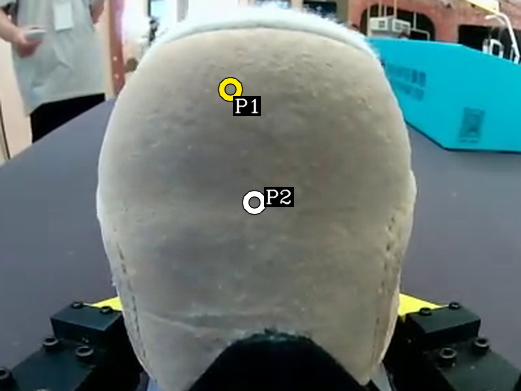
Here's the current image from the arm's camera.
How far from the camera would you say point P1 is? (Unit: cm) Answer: The z-distance from the camera to point P1 is 5.2 centimeters.
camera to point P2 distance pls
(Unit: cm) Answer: The z-distance from the camera to point P2 is 5.5 centimeters.
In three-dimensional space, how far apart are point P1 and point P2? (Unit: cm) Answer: The distance from point P1 to point P2 is 2.2 centimeters.
